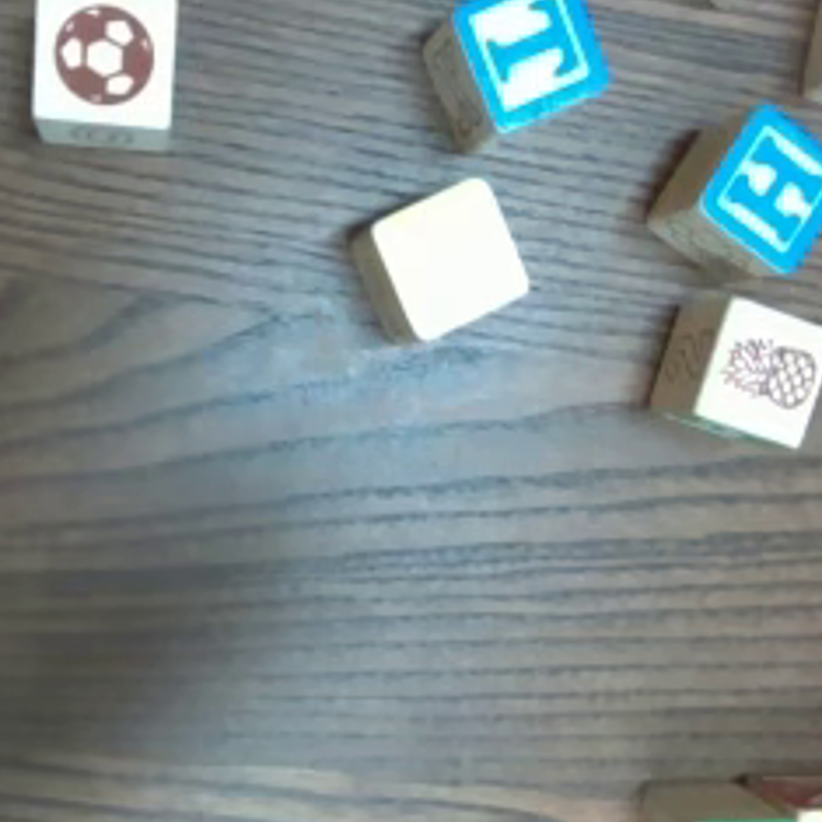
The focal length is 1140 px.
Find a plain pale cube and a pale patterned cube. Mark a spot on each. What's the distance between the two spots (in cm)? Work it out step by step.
Plain pale cube: at (435, 253), depth ≈ 26.3 cm
Pale patterned cube: at (99, 26), depth ≈ 24.7 cm
Offset across the image ≈ 8.8 cm
Depth offset = 26.3 - 24.7 = 1.6 cm
Distance = sqrt(offset across the image^2 + depth offset^2) = sqrt(8.8^2 + 1.6^2) = 8.9 cm
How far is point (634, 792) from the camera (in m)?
0.323
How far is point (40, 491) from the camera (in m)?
0.289
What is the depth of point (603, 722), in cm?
31.8
